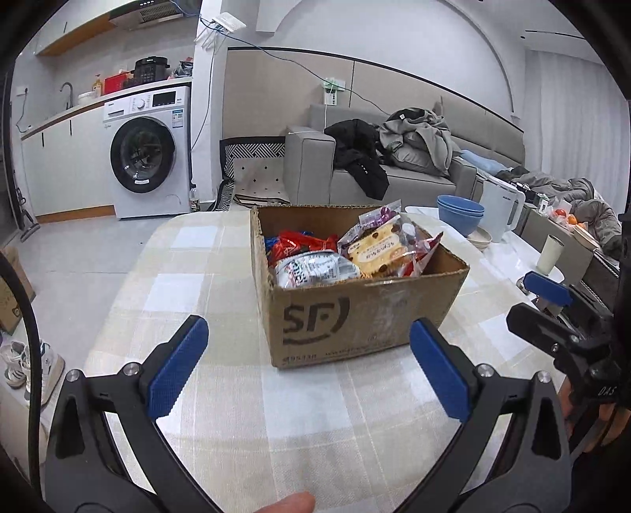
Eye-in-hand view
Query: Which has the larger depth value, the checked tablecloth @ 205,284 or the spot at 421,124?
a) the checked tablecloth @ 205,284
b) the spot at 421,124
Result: b)
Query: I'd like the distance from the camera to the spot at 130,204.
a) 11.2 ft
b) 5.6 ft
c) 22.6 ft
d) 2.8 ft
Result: b)
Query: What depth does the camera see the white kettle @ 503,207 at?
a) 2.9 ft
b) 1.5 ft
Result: a)
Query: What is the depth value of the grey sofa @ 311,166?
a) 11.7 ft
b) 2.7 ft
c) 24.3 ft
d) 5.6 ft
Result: d)
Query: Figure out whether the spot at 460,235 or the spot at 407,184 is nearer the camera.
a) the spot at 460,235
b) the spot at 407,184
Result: a)
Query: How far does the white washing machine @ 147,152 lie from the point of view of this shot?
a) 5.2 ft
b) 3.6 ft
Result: a)
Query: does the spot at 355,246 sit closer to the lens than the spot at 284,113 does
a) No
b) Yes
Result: b)
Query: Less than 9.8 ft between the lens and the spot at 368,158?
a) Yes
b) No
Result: a)
